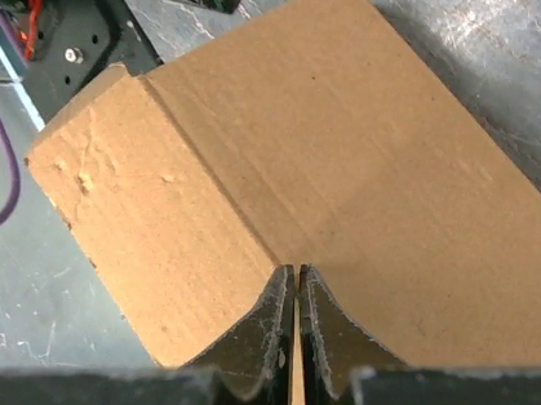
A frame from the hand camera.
axial distance tip to the box at (300, 139) (centimeters):
4.7
